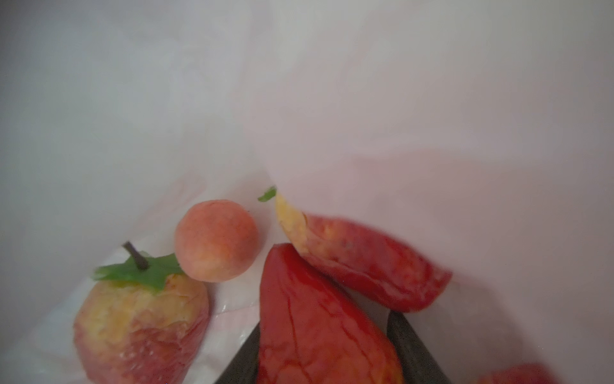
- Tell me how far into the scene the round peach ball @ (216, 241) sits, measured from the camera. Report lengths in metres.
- Close to 0.102 metres.
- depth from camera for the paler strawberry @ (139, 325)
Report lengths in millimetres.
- 102 millimetres or so.
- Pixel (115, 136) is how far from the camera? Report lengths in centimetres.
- Around 19.3 centimetres.
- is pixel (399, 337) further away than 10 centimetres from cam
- No.
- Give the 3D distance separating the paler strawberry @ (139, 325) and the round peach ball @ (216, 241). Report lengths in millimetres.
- roughly 52 millimetres
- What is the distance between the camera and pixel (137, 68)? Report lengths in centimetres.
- Roughly 20.4 centimetres.
